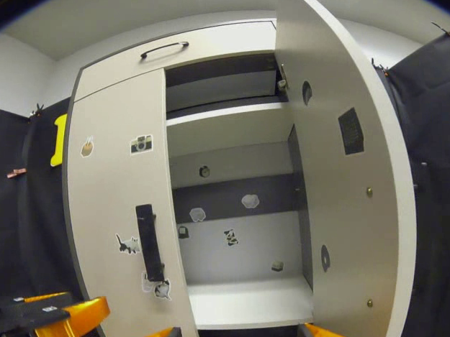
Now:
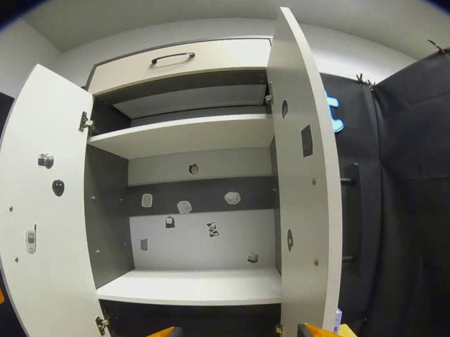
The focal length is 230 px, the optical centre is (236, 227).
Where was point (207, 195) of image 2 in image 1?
[221, 199]
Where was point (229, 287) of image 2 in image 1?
[253, 299]
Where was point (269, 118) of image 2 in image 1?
[286, 106]
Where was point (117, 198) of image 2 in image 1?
hidden
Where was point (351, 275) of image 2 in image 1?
hidden
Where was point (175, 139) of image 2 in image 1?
[179, 140]
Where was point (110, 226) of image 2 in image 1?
hidden
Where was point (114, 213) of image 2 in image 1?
hidden
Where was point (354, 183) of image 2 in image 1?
hidden
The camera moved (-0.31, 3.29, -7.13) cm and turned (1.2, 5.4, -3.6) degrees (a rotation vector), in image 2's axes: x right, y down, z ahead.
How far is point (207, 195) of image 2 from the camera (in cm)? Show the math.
Same point in image 1: (221, 199)
Lens distortion: too large to triangulate
Estimated depth ~ 65.2 cm
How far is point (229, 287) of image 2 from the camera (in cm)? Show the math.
Same point in image 1: (253, 299)
Lens distortion: too large to triangulate
Estimated depth ~ 50.7 cm
